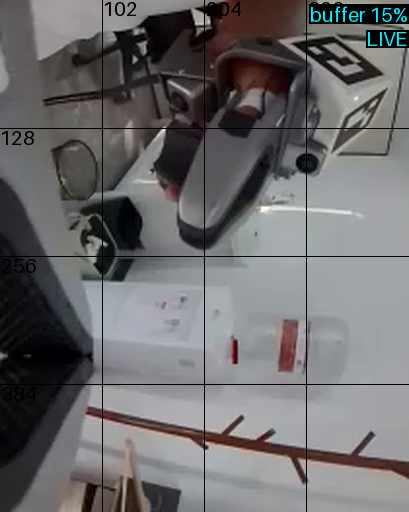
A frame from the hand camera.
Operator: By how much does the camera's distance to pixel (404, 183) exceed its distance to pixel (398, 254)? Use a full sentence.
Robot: Pixel (404, 183) sits deeper in the scene than pixel (398, 254), by 52.0 centimetres.
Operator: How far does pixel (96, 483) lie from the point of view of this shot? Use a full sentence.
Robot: Measured from the camera, pixel (96, 483) is 53.8 centimetres away.
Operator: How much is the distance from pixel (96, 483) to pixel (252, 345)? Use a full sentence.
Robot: The direct distance between pixel (96, 483) and pixel (252, 345) works out to 70.2 centimetres.
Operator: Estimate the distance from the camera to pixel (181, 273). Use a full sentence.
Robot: The image puts pixel (181, 273) at a depth of 172.4 centimetres.
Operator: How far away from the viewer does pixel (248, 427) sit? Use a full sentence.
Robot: Along the camera's viewing axis, pixel (248, 427) is 99.0 centimetres out.
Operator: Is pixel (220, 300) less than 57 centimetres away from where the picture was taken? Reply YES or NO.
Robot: NO
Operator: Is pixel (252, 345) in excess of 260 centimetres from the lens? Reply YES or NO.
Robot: NO
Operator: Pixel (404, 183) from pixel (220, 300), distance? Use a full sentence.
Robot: Measured in 3D, the distance from pixel (404, 183) to pixel (220, 300) is 186.6 centimetres.
